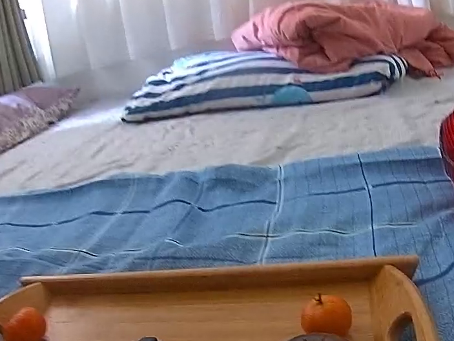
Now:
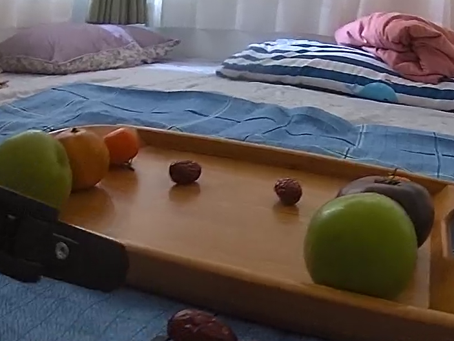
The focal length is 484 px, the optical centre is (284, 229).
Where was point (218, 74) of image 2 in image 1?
[123, 121]
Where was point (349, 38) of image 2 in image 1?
[246, 42]
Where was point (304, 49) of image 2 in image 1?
[203, 69]
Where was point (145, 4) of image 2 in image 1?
[34, 59]
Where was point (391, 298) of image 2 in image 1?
out of view
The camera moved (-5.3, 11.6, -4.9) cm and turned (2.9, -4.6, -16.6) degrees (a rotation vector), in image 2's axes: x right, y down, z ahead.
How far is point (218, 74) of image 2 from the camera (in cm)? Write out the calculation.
Match in image 1: (123, 121)
Lens distortion: too large to triangulate
Depth by eye ≈ 133.8 cm
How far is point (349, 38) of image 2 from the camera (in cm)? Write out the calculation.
Match in image 1: (246, 42)
Lens distortion: too large to triangulate
Depth by eye ≈ 134.9 cm
